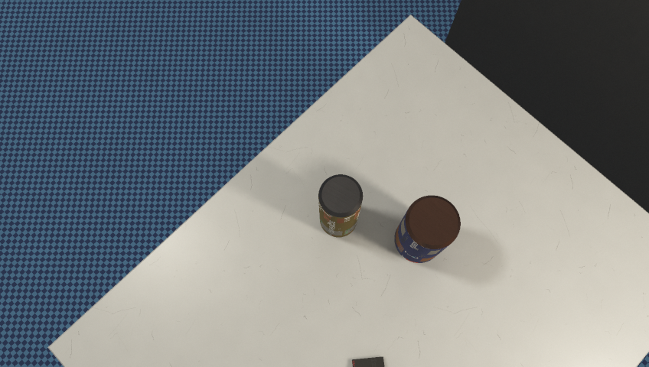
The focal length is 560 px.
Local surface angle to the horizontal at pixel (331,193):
0°
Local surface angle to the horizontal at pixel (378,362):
15°
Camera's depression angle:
74°
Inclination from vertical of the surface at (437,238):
90°
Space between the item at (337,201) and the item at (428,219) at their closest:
5 cm
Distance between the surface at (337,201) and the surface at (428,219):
11 cm
